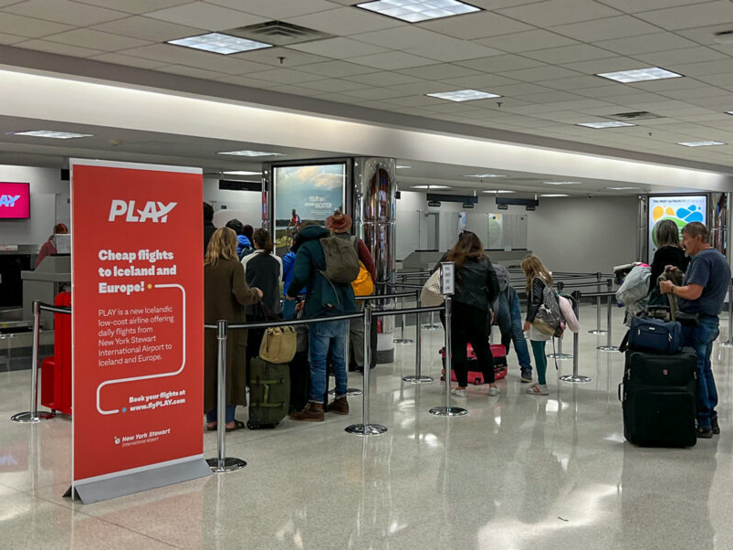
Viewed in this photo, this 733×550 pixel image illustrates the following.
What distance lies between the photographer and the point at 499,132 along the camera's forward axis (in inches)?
550

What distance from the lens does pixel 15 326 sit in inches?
564

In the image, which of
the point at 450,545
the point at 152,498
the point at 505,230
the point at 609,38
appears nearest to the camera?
the point at 450,545

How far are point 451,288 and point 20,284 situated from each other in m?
14.1

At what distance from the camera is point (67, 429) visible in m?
7.41

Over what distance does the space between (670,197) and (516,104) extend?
13.4 m

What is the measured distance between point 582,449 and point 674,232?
3.23m

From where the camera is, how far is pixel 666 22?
6784 millimetres

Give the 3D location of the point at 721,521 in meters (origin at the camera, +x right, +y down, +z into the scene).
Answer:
(2.10, 1.45, 5.05)

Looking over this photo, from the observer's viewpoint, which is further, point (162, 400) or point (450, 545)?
point (162, 400)

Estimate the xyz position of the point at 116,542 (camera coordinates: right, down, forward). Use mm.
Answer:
(-1361, 1453, 4657)

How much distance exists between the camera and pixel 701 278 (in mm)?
7084

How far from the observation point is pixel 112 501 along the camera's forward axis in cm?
540

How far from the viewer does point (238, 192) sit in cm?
2245

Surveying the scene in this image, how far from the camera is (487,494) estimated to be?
18.2 ft

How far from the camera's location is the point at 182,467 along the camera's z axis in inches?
233

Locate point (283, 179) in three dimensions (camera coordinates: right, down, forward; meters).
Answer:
(-1.28, -1.46, 13.13)

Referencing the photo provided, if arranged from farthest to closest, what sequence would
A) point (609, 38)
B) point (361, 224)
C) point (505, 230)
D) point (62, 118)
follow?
point (505, 230) → point (361, 224) → point (62, 118) → point (609, 38)

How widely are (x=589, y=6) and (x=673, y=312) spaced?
2658 mm

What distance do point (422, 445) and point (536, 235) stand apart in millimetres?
23505

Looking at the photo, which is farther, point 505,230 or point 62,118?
point 505,230

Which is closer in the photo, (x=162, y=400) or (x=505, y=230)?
(x=162, y=400)

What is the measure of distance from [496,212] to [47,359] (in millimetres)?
21985
